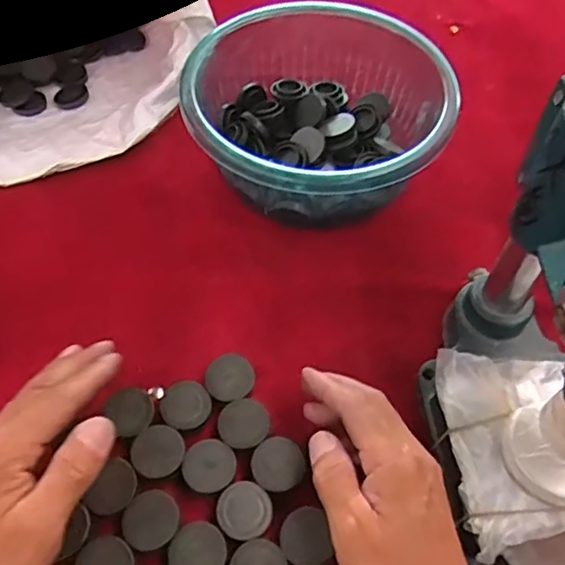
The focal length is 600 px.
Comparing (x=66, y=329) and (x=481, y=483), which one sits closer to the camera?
(x=481, y=483)

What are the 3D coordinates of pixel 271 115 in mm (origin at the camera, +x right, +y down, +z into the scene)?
(-10, -150, 538)

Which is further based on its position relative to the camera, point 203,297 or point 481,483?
point 203,297

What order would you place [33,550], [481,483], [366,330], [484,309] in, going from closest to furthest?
[33,550] < [481,483] < [484,309] < [366,330]

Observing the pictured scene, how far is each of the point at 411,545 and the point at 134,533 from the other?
15.8cm

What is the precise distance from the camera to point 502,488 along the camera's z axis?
13.71 inches

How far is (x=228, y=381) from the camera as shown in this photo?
408mm

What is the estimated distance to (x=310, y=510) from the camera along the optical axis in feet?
1.148

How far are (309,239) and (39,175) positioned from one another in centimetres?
23.6

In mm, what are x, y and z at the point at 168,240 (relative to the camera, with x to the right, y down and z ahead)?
(-91, -33, 476)

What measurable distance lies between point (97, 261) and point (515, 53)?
46.8 cm

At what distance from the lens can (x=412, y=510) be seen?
30.1cm

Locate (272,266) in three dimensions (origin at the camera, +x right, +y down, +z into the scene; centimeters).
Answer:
(-0.8, -1.3, 47.3)

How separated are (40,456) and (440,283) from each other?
0.983ft

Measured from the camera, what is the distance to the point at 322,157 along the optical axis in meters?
0.537

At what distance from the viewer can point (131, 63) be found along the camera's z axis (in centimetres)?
62.1

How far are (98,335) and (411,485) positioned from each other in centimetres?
24.1

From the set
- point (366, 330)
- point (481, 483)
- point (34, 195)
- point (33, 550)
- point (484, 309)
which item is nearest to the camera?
point (33, 550)

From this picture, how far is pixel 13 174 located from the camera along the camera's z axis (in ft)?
1.649

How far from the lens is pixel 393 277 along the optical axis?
18.55 inches

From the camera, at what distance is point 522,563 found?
32.8cm

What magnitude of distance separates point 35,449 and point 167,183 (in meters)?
0.258

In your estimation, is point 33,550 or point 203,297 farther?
point 203,297
